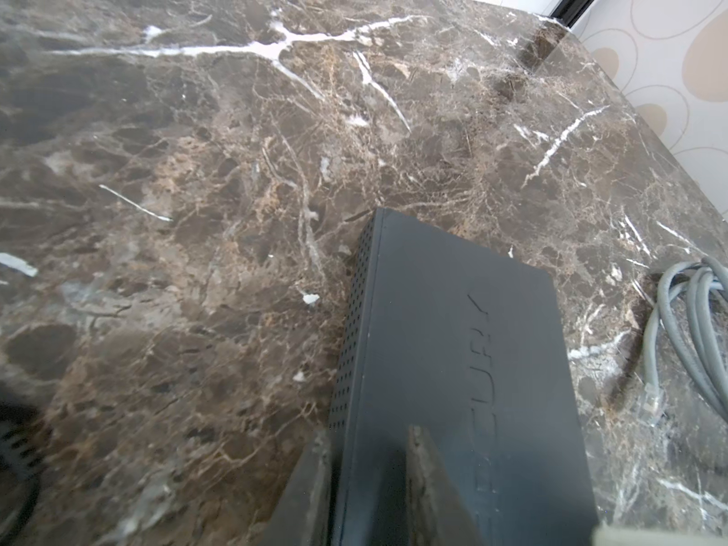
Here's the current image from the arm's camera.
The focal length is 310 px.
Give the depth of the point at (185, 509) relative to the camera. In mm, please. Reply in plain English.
The image puts the point at (185, 509) at a depth of 94 millimetres.
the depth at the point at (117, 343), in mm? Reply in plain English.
The point at (117, 343) lies at roughly 104 millimetres from the camera.
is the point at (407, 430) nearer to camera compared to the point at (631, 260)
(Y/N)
Y
